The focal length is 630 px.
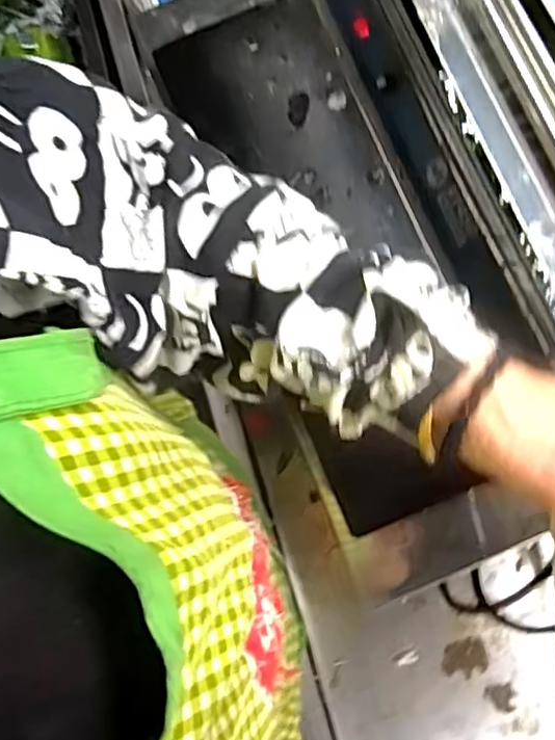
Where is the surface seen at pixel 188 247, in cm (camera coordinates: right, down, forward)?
(-3.1, -5.1, 27.7)

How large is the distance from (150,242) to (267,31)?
0.29 meters

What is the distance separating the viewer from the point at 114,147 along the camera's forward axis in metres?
0.27

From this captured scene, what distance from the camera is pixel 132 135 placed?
277mm

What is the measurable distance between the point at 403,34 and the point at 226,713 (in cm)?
40.7

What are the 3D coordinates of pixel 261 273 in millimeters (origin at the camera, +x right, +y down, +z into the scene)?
(-2, -39, 265)

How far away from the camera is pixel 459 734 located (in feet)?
1.53

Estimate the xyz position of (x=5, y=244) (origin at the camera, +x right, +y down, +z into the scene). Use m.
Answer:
(-0.080, -0.039, 0.221)

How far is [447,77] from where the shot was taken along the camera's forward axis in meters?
0.39

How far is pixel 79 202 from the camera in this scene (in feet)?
0.85

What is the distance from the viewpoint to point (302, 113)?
0.46 meters

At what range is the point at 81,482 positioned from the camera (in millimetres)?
211

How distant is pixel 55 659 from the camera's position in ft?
0.68

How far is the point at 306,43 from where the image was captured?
47.3cm
